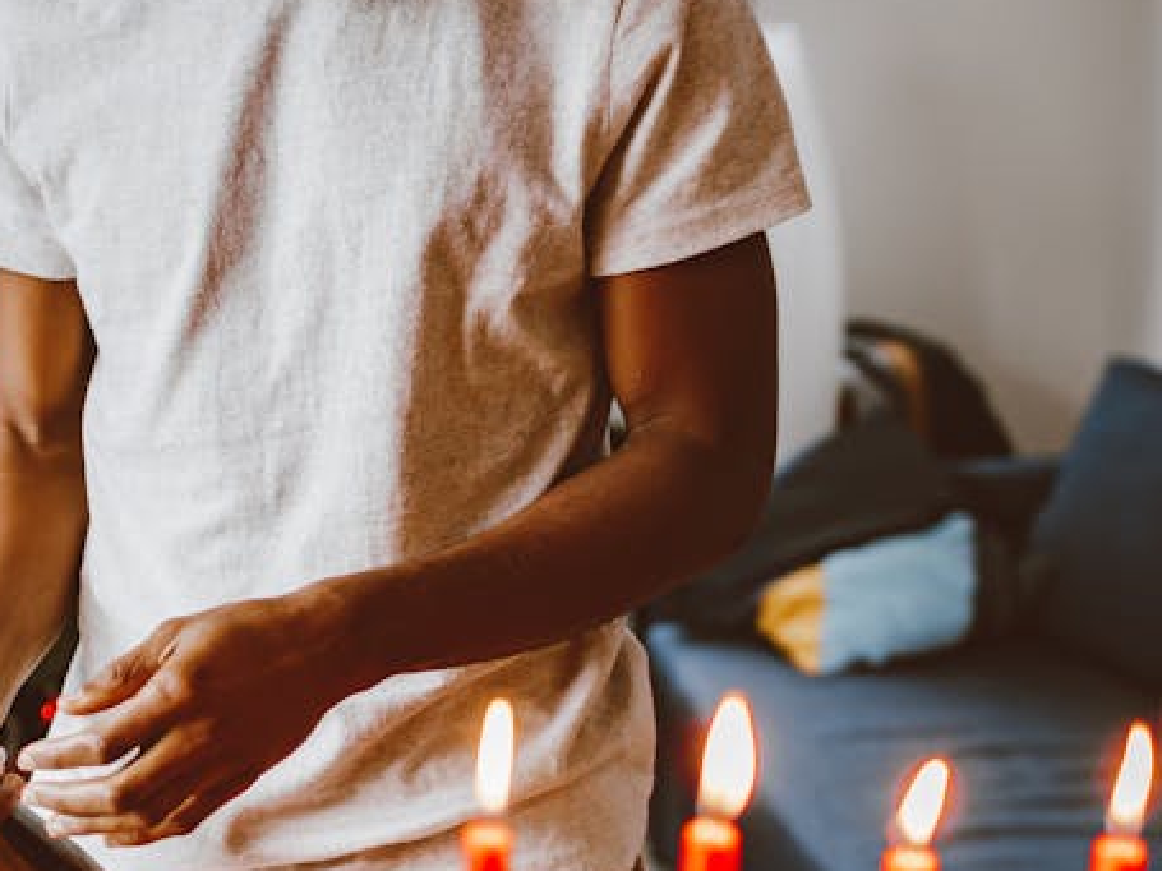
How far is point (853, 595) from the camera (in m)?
3.51
